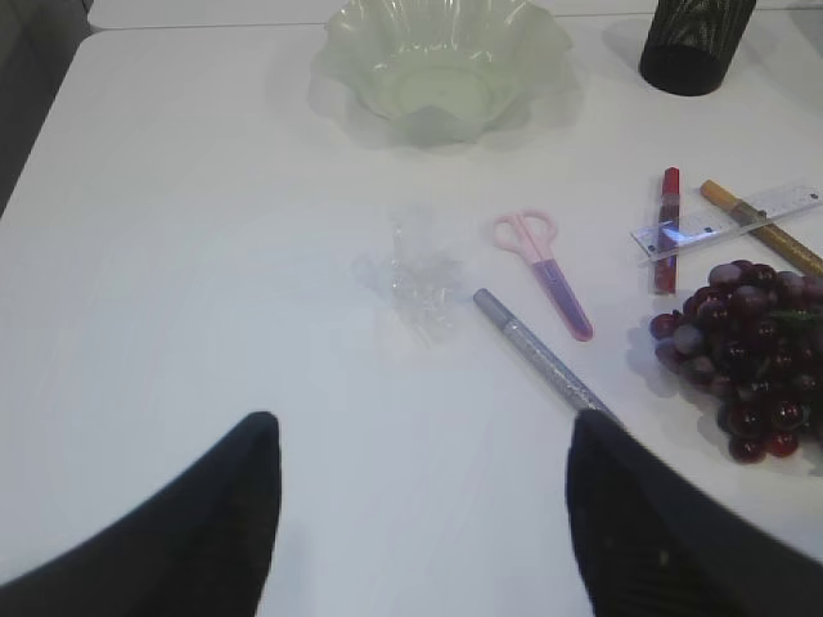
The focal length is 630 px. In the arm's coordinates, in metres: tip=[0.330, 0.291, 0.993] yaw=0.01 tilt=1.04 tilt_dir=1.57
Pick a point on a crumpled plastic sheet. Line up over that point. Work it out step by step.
Crumpled plastic sheet: at (418, 277)
Going straight down, the gripper lands: below the picture
Offset right in the picture ≈ 0.006 m
Offset up in the picture ≈ 0.242 m
Picture right, in the arm's axes = (cos(yaw), sin(yaw)) = (cos(0.01), sin(0.01)) = (1.000, 0.010)
Picture up, in the arm's axes = (-sin(yaw), cos(yaw)) = (-0.010, 1.000)
Move = offset right · picture right + offset up · picture up = 0.006 · (1.000, 0.010) + 0.242 · (-0.010, 1.000) = (0.004, 0.242) m
Target = tip + move = (0.330, 0.291) + (0.004, 0.242) = (0.334, 0.533) m
Length of the move = √(0.004² + 0.242²) = 0.242 m
Lined up to begin with (within 0.02 m)? 0.242 ≥ 0.02, so no
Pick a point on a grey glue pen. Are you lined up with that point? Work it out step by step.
Grey glue pen: at (540, 359)
Going straight down, the gripper lands: below the picture
Offset right in the picture ≈ 0.085 m
Offset up in the picture ≈ 0.167 m
Picture right, in the arm's axes = (cos(yaw), sin(yaw)) = (cos(0.01), sin(0.01)) = (1.000, 0.010)
Picture up, in the arm's axes = (-sin(yaw), cos(yaw)) = (-0.010, 1.000)
Move = offset right · picture right + offset up · picture up = 0.085 · (1.000, 0.010) + 0.167 · (-0.010, 1.000) = (0.083, 0.168) m
Target = tip + move = (0.330, 0.291) + (0.083, 0.168) = (0.413, 0.459) m
Length of the move = √(0.083² + 0.168²) = 0.187 m
Lined up (within 0.02 m)? 0.187 ≥ 0.02, so no
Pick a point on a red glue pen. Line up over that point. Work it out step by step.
Red glue pen: at (670, 212)
Going straight down, the gripper lands: below the picture
Offset right in the picture ≈ 0.199 m
Offset up in the picture ≈ 0.303 m
Picture right, in the arm's axes = (cos(yaw), sin(yaw)) = (cos(0.01), sin(0.01)) = (1.000, 0.010)
Picture up, in the arm's axes = (-sin(yaw), cos(yaw)) = (-0.010, 1.000)
Move = offset right · picture right + offset up · picture up = 0.199 · (1.000, 0.010) + 0.303 · (-0.010, 1.000) = (0.196, 0.305) m
Target = tip + move = (0.330, 0.291) + (0.196, 0.305) = (0.526, 0.596) m
Length of the move = √(0.196² + 0.305²) = 0.363 m
Lined up to begin with (within 0.02 m)? 0.363 ≥ 0.02, so no
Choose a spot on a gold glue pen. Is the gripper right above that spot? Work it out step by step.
Gold glue pen: at (761, 233)
Going straight down, the gripper lands: below the picture
Offset right in the picture ≈ 0.263 m
Offset up in the picture ≈ 0.283 m
Picture right, in the arm's axes = (cos(yaw), sin(yaw)) = (cos(0.01), sin(0.01)) = (1.000, 0.010)
Picture up, in the arm's axes = (-sin(yaw), cos(yaw)) = (-0.010, 1.000)
Move = offset right · picture right + offset up · picture up = 0.263 · (1.000, 0.010) + 0.283 · (-0.010, 1.000) = (0.260, 0.286) m
Target = tip + move = (0.330, 0.291) + (0.260, 0.286) = (0.590, 0.577) m
Length of the move = √(0.260² + 0.286²) = 0.387 m
Lined up (within 0.02 m)? 0.387 ≥ 0.02, so no
